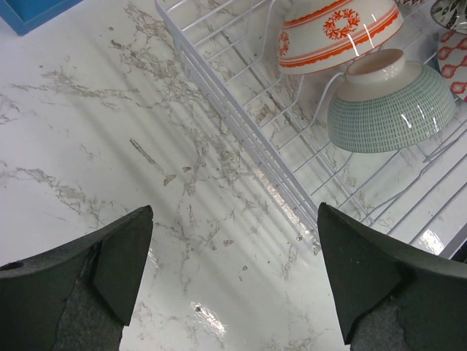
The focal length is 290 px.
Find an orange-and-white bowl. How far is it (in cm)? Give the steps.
Pixel: (325, 33)
Endpoints: (279, 37), (390, 37)
Size in pixels = 390 − 279 = 111 px
Real size ≈ 9.3 cm
Depth = focal length × real size / size in pixels = 290 × 9.3 / 111 = 24.3 cm
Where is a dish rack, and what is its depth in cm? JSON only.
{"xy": [407, 197], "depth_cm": 36.0}
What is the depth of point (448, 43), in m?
0.336
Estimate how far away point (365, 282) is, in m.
0.093
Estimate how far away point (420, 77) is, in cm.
23.4
